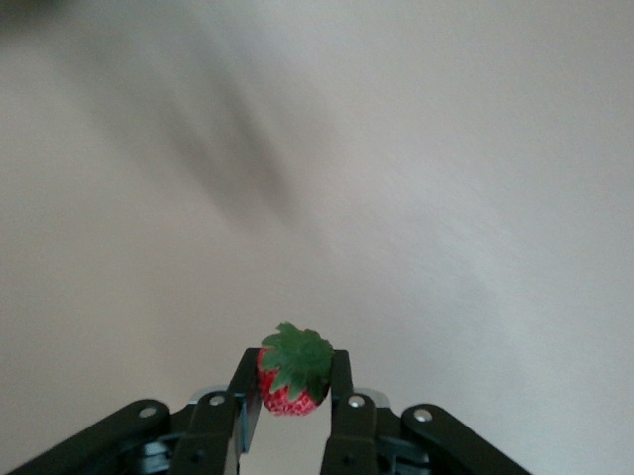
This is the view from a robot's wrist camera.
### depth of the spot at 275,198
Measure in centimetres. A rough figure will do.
24 cm

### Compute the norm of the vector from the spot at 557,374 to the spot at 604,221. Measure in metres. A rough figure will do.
0.12 m

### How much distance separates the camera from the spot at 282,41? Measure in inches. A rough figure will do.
8 in

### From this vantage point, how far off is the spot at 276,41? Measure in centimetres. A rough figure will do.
21 cm

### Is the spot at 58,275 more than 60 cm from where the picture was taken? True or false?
false

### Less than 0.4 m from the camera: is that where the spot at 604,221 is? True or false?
true

